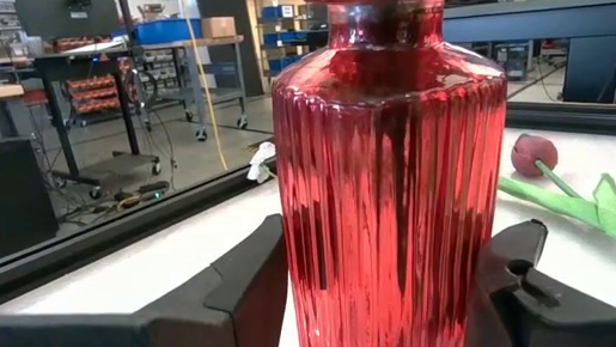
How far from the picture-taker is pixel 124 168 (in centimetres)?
292.9

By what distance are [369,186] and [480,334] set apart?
0.04 metres

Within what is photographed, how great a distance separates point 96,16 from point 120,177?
113.7 cm

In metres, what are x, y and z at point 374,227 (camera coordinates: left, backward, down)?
(-0.013, -0.076, 0.011)

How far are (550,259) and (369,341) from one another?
0.518ft

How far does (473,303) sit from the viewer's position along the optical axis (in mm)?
76

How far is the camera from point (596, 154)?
0.33 meters

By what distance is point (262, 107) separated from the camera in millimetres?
4841

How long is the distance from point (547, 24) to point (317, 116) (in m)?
0.74

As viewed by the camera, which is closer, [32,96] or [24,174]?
[24,174]

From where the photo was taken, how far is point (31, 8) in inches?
92.49

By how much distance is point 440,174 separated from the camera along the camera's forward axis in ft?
0.24

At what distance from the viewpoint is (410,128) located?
6.8 cm

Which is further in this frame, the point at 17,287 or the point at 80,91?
the point at 80,91

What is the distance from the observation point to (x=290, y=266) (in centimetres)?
9.6

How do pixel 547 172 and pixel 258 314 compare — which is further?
pixel 547 172

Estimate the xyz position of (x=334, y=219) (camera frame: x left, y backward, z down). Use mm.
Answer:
(-5, -79, 9)

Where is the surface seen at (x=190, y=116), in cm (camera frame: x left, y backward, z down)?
(134.8, -450.4, -65.7)

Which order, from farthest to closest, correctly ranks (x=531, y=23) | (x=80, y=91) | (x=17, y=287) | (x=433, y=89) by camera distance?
(x=80, y=91)
(x=531, y=23)
(x=17, y=287)
(x=433, y=89)

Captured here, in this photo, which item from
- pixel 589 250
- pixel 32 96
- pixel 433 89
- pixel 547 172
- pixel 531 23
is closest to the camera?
pixel 433 89

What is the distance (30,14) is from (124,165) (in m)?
1.13

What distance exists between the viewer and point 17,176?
1.91 meters
